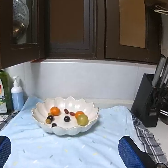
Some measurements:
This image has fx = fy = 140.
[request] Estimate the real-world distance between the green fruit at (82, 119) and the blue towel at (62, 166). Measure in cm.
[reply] Approx. 23.0cm
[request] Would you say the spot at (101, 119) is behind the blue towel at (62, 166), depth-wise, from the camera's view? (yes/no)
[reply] Yes
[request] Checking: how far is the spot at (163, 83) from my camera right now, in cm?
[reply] Approx. 51.1cm
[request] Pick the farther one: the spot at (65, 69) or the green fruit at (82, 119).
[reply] The spot at (65, 69)
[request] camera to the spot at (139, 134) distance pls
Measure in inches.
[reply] Approx. 21.0in
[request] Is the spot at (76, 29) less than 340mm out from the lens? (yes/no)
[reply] No
